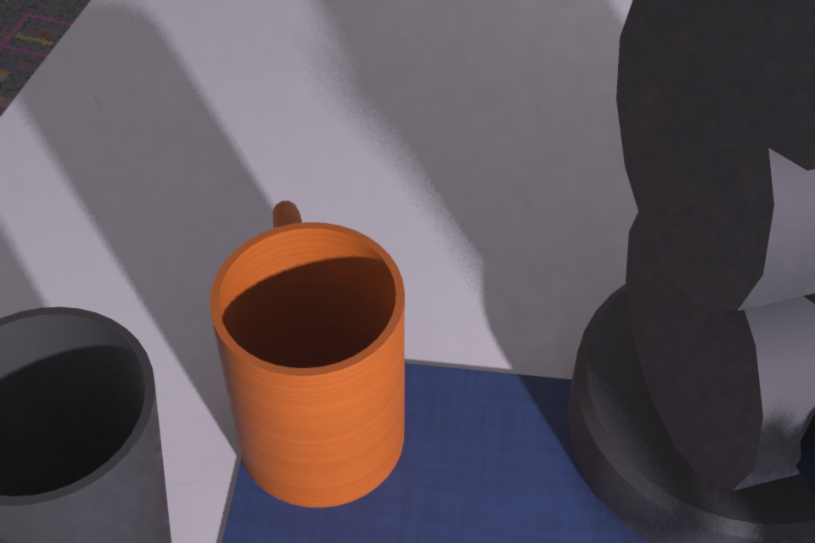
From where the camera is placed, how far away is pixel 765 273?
0.998ft

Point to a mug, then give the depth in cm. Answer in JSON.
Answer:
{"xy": [310, 323], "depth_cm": 47.0}

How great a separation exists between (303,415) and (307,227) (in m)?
0.068

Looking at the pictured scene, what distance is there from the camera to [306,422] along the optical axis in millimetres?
408

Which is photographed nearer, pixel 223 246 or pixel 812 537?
pixel 812 537

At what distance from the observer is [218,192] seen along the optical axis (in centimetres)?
56.2

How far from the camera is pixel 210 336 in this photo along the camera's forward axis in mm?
509

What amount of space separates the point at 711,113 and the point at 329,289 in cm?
18.4

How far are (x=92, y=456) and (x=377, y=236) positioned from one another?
17.0 cm

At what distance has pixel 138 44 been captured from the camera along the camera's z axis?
0.629m

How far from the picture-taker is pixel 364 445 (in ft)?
1.417

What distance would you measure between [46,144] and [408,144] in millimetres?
177

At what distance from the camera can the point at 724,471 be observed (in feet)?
1.229

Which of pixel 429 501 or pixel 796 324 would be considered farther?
pixel 429 501

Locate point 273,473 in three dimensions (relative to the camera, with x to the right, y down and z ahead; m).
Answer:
(-0.050, 0.075, 0.443)

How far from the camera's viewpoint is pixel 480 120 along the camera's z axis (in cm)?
59.3

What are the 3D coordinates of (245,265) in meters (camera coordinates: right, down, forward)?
(-0.058, -0.002, 0.425)

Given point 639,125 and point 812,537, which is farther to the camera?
point 812,537
